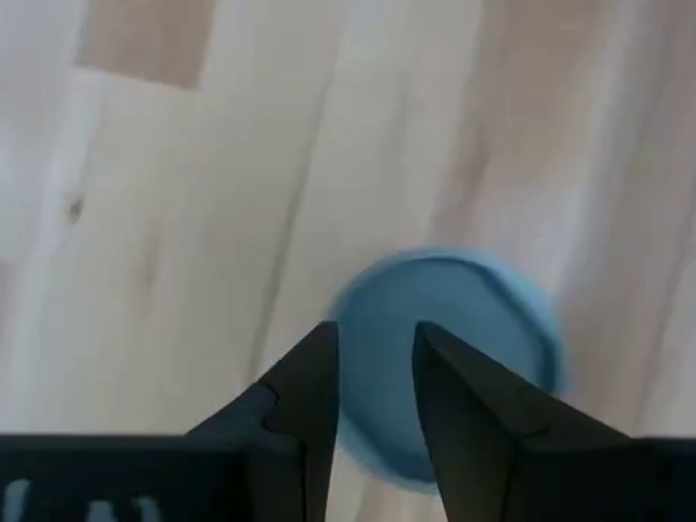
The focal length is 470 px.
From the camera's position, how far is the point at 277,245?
15.7cm

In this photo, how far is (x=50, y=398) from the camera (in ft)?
0.532

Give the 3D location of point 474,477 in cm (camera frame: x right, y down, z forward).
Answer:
(1.9, 3.3, 7.1)

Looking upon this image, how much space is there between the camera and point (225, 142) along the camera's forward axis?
15.8 cm

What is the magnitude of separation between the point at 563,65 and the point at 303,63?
0.083 m

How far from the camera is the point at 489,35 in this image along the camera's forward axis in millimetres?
152

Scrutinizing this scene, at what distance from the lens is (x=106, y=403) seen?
6.33 inches

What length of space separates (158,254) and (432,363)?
0.359ft

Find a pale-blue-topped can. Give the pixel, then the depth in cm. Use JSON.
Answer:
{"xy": [380, 348], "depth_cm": 12.2}

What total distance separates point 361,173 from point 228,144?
46 millimetres

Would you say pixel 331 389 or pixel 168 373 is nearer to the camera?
pixel 331 389

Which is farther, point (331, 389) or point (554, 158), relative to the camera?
point (554, 158)

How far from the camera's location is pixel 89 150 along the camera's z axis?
161mm

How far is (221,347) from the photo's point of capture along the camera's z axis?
0.518ft

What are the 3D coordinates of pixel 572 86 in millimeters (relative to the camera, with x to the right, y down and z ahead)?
(70, -55, 150)

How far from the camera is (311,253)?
0.156m

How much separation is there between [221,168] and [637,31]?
5.48 inches

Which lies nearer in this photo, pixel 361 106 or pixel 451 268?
pixel 451 268
